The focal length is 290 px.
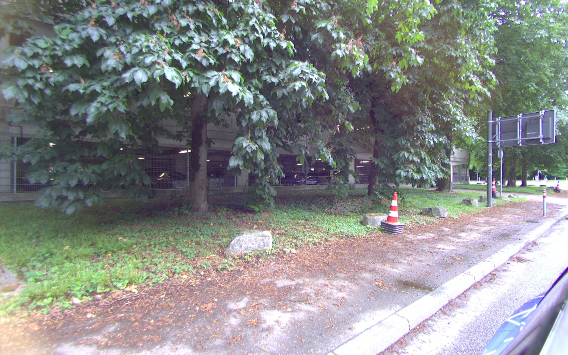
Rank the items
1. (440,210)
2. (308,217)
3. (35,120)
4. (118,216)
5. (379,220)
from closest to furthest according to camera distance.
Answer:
1. (35,120)
2. (118,216)
3. (379,220)
4. (308,217)
5. (440,210)

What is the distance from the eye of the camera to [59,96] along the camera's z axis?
432cm

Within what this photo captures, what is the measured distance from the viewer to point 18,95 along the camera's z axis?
10.5ft

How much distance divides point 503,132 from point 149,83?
1520 centimetres

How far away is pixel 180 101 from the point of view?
431 cm

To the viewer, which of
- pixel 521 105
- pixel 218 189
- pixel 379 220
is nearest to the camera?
pixel 379 220

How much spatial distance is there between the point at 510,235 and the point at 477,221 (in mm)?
2091

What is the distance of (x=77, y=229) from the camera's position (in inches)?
198

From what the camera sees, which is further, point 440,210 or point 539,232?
point 440,210

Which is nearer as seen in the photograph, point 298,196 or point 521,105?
point 298,196

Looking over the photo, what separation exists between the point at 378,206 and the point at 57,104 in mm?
9087

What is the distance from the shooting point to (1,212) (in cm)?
622

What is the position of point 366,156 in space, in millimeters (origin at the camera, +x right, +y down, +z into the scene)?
(5654, -1097, 19222)

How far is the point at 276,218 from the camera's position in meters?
7.29

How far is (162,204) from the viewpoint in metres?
7.82

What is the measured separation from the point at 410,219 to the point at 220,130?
791cm

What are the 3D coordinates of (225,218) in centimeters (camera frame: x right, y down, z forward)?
(-126, 99, 678)

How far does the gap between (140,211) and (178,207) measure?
0.85 metres

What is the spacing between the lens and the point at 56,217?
5770mm

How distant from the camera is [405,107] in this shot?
8645 mm

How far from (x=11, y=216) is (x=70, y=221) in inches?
51.3

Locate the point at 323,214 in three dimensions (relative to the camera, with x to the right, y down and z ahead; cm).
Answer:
(126, 112, 847)

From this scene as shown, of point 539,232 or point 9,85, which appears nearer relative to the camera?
point 9,85
